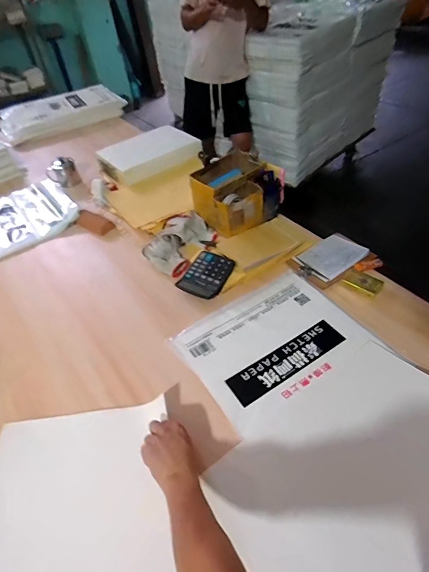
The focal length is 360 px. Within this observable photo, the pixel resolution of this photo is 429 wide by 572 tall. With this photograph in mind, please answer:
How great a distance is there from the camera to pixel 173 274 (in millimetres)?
992

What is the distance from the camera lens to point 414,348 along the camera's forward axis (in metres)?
0.799

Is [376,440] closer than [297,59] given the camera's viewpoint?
Yes

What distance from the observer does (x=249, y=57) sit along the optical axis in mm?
2030

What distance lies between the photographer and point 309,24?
199.7cm

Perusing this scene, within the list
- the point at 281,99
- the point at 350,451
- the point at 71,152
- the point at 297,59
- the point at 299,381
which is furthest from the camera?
the point at 281,99

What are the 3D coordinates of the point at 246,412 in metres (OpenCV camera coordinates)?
(0.063, 0.250, 0.703)

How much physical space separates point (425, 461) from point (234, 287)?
0.548 metres

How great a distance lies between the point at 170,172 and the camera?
1.384 m

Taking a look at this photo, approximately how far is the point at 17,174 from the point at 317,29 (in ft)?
5.449

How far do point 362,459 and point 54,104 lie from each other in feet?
7.129

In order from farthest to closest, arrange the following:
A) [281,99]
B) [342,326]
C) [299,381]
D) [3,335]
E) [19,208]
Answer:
1. [281,99]
2. [19,208]
3. [3,335]
4. [342,326]
5. [299,381]

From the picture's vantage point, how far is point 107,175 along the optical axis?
4.825 feet

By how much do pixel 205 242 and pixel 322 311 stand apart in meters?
0.423

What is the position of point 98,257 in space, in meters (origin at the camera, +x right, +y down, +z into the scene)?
(-0.358, -0.089, 1.102)

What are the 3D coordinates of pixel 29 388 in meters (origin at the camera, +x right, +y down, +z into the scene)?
(-0.417, 0.232, 0.804)

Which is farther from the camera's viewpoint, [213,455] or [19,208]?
[19,208]

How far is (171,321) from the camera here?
0.912 m

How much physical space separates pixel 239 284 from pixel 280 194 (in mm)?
371

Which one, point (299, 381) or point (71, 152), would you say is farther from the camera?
point (71, 152)

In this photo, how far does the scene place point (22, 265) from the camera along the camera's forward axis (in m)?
1.143

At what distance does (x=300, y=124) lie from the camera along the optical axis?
220.4cm

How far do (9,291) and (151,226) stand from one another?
0.464m
